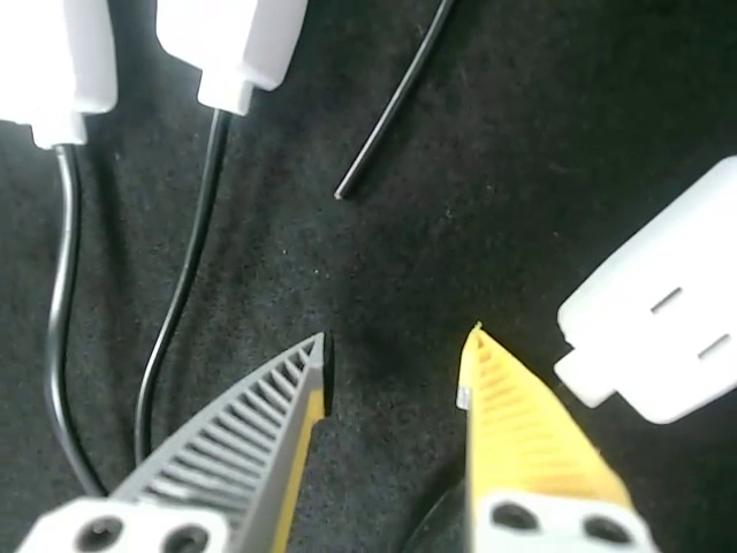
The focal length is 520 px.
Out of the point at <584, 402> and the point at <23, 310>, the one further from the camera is the point at <23, 310>.
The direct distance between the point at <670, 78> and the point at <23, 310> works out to 17.6 cm.
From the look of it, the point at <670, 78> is 11.0 cm from the camera.
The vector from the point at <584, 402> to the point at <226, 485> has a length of 8.2 cm.
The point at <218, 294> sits 13.8 cm from the camera.
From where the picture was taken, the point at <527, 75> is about 11.6 cm away.
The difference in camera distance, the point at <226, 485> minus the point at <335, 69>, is -4.5 cm.
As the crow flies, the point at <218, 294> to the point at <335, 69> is 6.4 cm.
